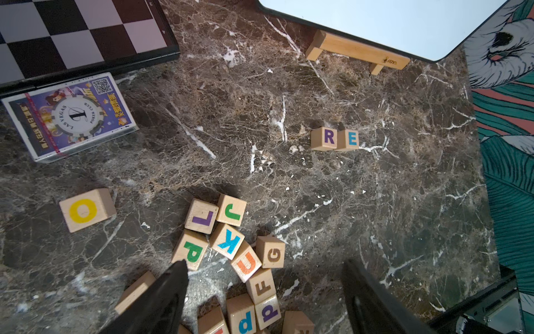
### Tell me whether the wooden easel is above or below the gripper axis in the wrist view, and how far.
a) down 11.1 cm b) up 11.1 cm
b) up 11.1 cm

